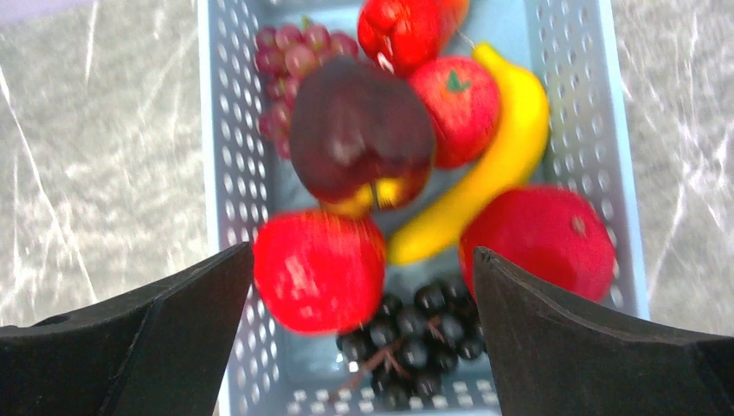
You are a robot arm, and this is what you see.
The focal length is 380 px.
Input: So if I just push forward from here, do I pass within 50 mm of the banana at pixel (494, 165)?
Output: No.
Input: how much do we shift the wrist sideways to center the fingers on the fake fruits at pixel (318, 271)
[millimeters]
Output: Left by 22 mm.
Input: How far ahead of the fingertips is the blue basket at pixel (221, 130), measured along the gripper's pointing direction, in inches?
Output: 3.1 in.
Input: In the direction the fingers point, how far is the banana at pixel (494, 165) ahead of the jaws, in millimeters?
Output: 87 mm.
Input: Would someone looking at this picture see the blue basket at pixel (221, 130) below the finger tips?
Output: No.
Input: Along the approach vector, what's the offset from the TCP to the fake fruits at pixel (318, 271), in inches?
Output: 0.6 in.
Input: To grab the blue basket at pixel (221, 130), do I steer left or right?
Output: Left.
